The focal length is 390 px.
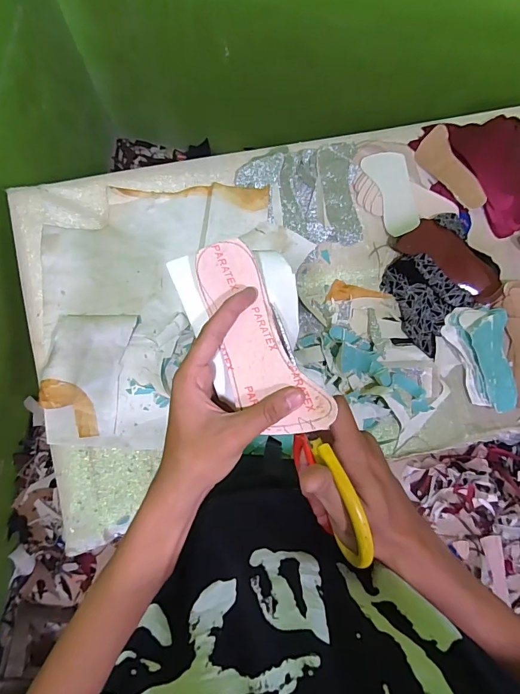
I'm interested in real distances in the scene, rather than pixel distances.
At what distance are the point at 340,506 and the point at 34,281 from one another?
0.615 metres

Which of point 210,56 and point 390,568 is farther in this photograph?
point 210,56

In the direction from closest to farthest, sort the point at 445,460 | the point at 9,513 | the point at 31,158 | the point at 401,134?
1. the point at 401,134
2. the point at 31,158
3. the point at 9,513
4. the point at 445,460

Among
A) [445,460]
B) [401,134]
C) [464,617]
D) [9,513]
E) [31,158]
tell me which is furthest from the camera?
[445,460]

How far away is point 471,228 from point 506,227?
0.207 ft

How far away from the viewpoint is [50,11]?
92.9cm

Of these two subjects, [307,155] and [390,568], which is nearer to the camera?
[390,568]

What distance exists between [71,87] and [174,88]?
294mm

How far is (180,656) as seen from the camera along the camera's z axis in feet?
0.818

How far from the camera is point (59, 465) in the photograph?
62.6cm

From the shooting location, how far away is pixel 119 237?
680 mm

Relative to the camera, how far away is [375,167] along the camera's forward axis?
0.708 meters

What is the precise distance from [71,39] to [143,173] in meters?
0.685

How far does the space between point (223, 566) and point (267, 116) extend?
126.0cm

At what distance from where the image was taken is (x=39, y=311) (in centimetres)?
64.2

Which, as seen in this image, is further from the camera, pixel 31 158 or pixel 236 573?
pixel 31 158

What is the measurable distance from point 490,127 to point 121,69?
3.432ft

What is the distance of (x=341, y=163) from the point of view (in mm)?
721

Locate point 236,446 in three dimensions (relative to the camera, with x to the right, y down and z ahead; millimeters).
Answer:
(-17, 70, 277)

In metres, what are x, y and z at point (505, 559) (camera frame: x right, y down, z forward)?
(0.910, 0.786, 1.439)

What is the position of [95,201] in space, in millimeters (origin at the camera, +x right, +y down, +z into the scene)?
(-287, -254, 679)

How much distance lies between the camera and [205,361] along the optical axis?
0.974ft

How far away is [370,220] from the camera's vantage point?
720 millimetres
